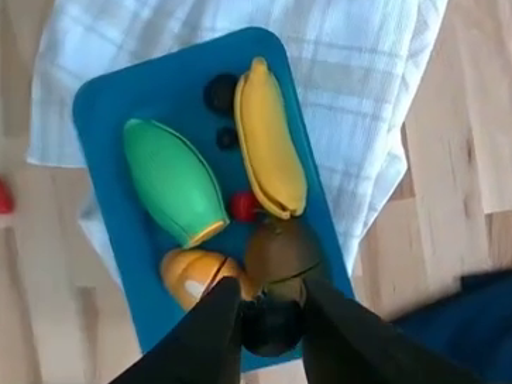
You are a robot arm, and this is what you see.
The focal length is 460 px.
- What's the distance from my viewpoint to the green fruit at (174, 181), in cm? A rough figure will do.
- Approximately 28 centimeters.
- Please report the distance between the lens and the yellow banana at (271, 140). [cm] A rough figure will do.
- Close to 28 centimeters.
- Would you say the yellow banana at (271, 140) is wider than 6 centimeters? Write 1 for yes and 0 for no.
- 0
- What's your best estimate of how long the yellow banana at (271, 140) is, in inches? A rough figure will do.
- Around 4 inches, longest side.
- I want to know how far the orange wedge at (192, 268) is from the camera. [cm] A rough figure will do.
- The orange wedge at (192, 268) sits about 30 centimeters away.
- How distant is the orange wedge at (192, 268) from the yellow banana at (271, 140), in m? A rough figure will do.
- Somewhere around 0.10 meters.
